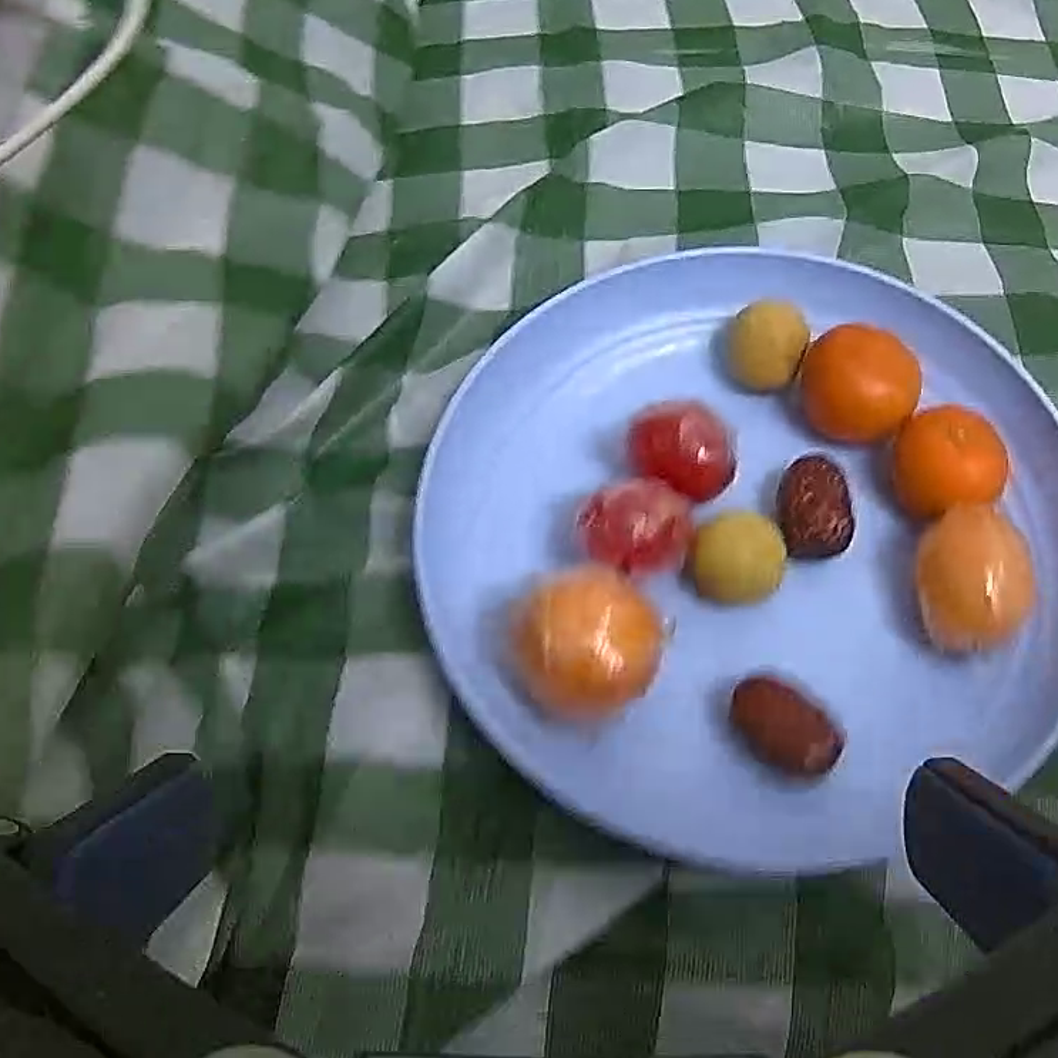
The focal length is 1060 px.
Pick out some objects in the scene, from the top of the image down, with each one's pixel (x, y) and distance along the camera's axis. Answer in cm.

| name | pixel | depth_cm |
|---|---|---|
| orange fruit | [857, 383] | 31.0 |
| red fruit | [685, 446] | 29.8 |
| orange fruit | [944, 456] | 29.6 |
| brown date | [815, 514] | 29.8 |
| red fruit | [641, 524] | 28.6 |
| green olive | [735, 557] | 28.7 |
| orange fruit | [974, 580] | 27.4 |
| orange fruit | [585, 642] | 26.2 |
| brown date | [773, 718] | 26.6 |

